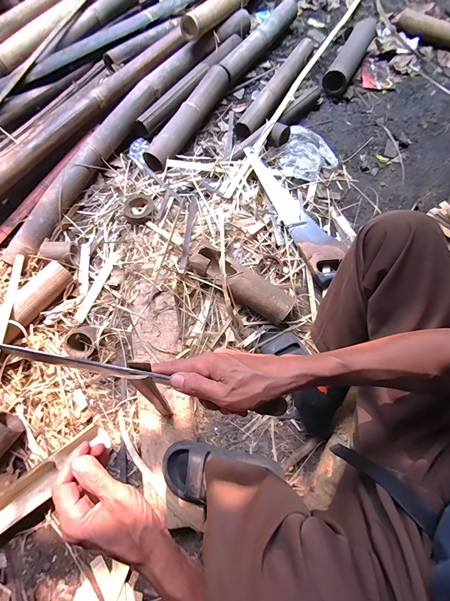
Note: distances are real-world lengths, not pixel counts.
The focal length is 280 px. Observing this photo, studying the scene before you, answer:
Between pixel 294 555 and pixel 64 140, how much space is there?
3.651ft

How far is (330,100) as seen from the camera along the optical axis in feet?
3.337

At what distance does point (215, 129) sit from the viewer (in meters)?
1.008

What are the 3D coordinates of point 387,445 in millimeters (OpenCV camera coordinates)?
(242, 217, 420)

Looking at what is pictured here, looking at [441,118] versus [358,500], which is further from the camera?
[441,118]

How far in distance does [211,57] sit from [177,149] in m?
0.444

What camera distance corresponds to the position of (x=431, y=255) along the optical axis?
379 mm

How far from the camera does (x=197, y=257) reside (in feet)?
2.368

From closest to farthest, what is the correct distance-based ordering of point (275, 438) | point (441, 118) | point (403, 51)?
point (275, 438)
point (441, 118)
point (403, 51)

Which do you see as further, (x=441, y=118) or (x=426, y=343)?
(x=441, y=118)

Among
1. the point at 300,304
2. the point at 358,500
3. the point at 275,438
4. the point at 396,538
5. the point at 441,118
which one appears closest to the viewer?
the point at 396,538

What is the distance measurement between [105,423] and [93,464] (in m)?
0.439

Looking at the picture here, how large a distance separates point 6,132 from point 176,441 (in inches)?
41.98

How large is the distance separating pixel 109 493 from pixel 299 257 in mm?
697

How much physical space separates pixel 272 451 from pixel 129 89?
118.5 centimetres

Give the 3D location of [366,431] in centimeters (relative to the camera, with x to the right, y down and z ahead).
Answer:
(23.3, 21.6, 46.2)

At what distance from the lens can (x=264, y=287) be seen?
2.339 ft

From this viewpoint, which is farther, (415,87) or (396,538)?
(415,87)

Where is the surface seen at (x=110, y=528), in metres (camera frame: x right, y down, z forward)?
(-0.108, 0.214, 0.265)

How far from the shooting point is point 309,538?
198 mm

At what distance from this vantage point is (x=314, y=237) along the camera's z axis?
81.0cm

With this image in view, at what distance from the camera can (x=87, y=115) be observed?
2.959 feet

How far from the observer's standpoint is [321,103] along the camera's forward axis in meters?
1.020
